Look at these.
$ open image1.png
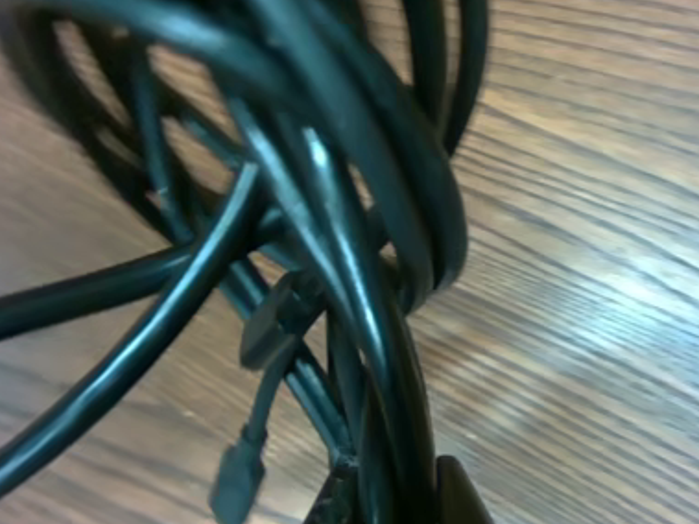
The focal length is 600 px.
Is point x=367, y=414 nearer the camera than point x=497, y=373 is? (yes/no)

yes

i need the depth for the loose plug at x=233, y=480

Approximately 22.6 cm.

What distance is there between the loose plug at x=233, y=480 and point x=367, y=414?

approx 16.5 cm

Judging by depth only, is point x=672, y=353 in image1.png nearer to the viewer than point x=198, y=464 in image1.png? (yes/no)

yes

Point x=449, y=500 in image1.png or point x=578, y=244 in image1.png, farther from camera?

Point x=578, y=244 in image1.png sits farther back.

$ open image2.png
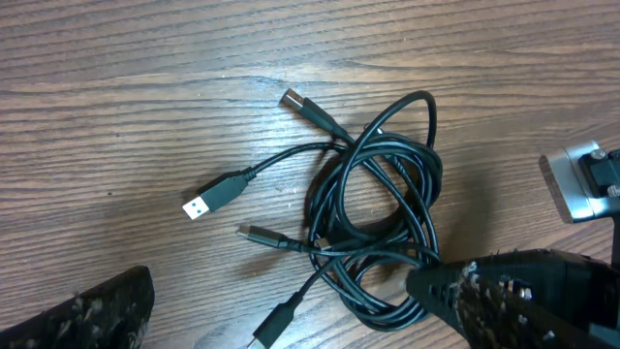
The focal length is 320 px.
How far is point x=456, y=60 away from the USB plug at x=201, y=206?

Around 21.9 cm.

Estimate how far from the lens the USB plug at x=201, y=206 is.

It's about 19.3 cm away.

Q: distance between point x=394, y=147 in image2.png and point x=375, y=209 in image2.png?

~4.9 cm

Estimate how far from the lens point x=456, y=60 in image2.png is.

Looks like 24.6 cm.

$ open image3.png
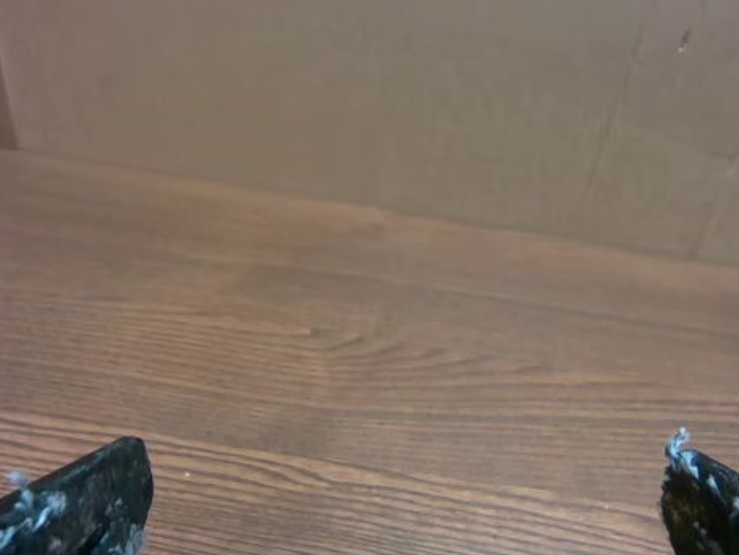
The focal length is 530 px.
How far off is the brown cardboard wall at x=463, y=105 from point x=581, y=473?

It's about 39.7 cm.

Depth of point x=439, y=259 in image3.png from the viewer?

Around 52.7 cm.

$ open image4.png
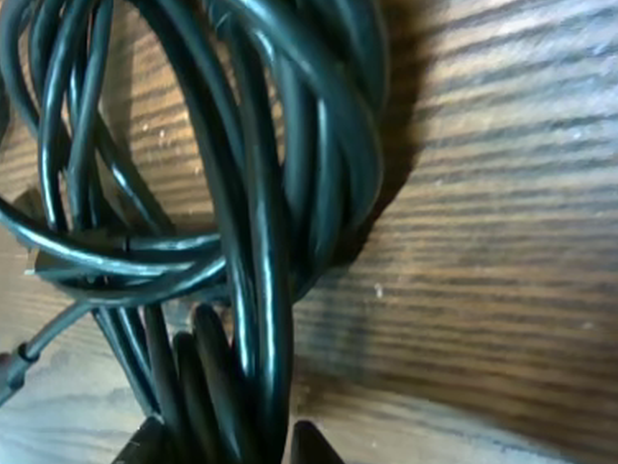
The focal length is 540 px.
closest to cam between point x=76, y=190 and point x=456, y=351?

Point x=456, y=351 is the nearer one.

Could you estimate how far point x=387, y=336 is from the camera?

Depth: 10.3 cm.

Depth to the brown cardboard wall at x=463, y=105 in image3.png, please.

Somewhere near 56.0 cm.

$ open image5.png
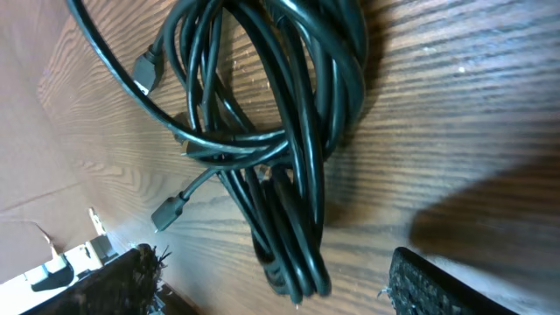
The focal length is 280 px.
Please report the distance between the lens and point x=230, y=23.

Somewhere near 12.4 cm.

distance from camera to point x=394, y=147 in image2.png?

I'd say 21.5 cm.

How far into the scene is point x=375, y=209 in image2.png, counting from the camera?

I'd estimate 23.3 cm.

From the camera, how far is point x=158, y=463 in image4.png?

7.2 cm, roughly.

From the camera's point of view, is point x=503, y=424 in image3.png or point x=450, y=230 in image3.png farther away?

Point x=450, y=230 in image3.png is farther.

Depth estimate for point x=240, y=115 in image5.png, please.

13.7 cm or so.

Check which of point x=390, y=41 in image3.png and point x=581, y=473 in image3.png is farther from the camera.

I think point x=390, y=41 in image3.png.

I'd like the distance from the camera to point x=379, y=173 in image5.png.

10.2 cm.

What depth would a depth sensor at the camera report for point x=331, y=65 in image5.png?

It's about 7.7 cm away.

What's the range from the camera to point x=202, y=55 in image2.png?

The camera is 19.9 cm from point x=202, y=55 in image2.png.

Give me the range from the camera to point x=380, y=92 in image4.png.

Roughly 7.9 cm.

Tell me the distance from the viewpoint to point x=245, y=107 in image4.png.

I'd say 8.4 cm.

